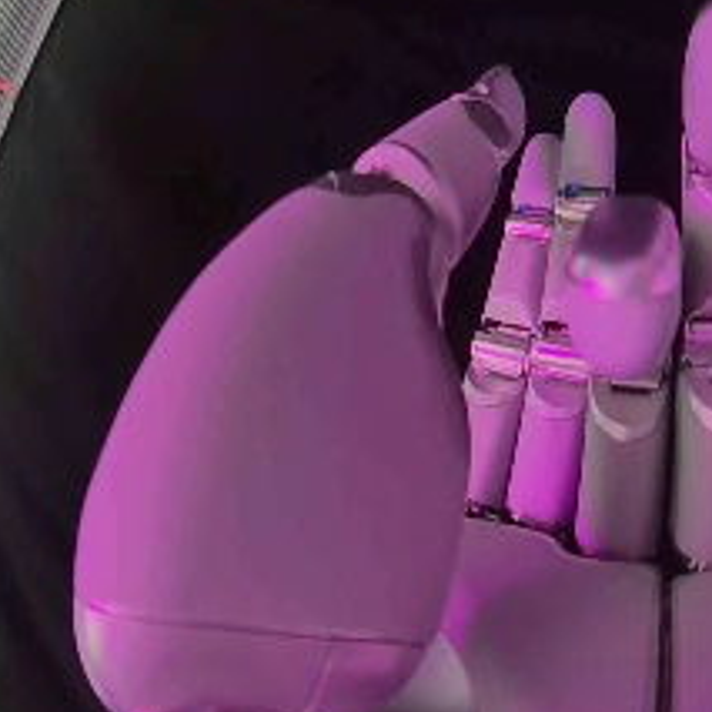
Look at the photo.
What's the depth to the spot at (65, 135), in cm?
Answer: 94.1 centimetres.
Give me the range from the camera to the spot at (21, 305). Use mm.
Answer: 921 millimetres.
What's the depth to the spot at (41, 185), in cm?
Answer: 94.9 centimetres.
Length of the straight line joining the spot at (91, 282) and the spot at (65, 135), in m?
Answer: 0.361 metres.
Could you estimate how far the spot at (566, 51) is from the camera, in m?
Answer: 0.574 metres.
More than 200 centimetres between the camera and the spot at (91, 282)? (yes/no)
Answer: No.
